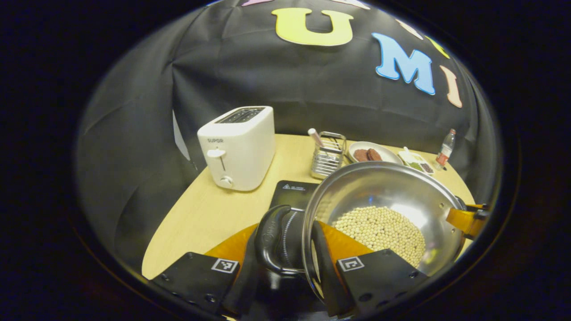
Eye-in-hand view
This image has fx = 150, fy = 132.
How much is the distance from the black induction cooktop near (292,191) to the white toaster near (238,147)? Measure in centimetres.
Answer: That's roughly 14.6 centimetres.
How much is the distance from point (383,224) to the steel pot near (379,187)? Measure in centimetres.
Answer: That's roughly 8.2 centimetres.
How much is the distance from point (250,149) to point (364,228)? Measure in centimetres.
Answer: That's roughly 27.5 centimetres.
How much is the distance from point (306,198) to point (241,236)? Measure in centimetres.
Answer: That's roughly 17.3 centimetres.
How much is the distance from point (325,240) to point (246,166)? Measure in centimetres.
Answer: That's roughly 24.2 centimetres.
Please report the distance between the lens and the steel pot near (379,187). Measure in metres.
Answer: Maybe 0.228 metres.
